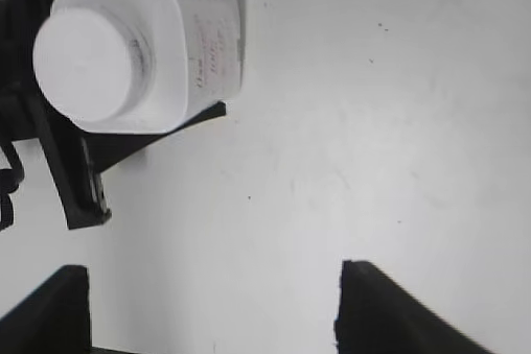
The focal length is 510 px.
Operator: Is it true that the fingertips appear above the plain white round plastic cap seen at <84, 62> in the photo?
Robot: no
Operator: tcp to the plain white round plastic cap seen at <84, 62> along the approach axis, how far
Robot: 82 millimeters
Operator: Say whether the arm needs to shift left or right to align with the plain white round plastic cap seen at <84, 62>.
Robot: left
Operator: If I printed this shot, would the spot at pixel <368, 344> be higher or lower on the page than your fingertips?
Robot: lower
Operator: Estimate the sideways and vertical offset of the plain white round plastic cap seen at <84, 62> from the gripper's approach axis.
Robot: left by 43 millimeters, up by 41 millimeters
